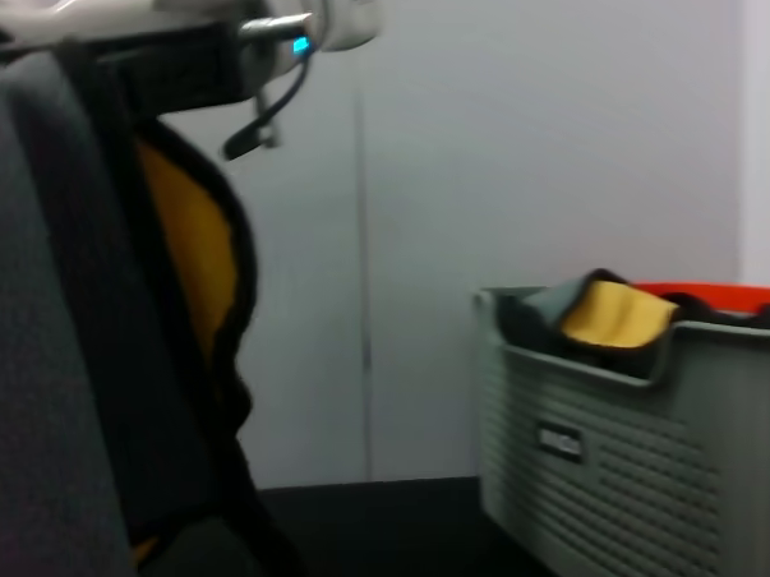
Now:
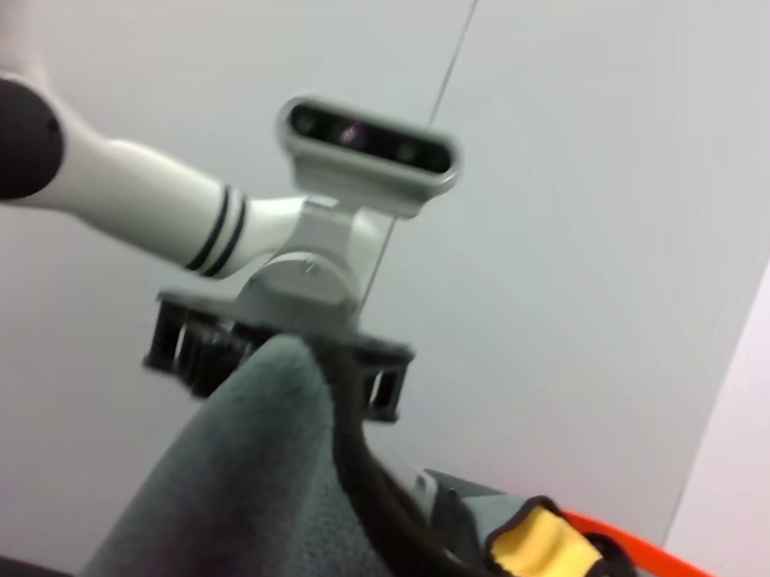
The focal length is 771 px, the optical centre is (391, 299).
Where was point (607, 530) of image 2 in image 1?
[681, 288]
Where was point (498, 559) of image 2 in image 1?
[571, 335]
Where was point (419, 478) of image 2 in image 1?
[476, 296]
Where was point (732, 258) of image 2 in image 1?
out of view
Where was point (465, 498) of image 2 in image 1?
[524, 298]
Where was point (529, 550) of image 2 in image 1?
[600, 320]
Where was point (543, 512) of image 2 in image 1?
[602, 284]
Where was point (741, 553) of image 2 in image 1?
out of view
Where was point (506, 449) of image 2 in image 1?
[554, 250]
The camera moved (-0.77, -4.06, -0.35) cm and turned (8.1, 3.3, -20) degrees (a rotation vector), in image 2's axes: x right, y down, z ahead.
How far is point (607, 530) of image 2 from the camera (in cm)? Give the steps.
Same point in image 1: (681, 288)
Lens distortion: small
With the camera's turn undone = (681, 288) rotated by (-8.1, -3.3, 20) degrees = (604, 487)
Disparity in y = 487 − 530 = -43 px
Pixels from centre = 487 − 299 = 188 px
Depth = (focal length × move down − pixels from centre × move ahead) / disparity = (771 × (-4.06) − 188 × (-0.35)) / (-43) = (-3130.26 − (-65.8)) / (-43) = -3064.46 / (-43) = 71.3 cm
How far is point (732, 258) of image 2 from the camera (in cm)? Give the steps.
Same point in image 1: out of view, so can't triangulate
Depth ≈ 81.8 cm
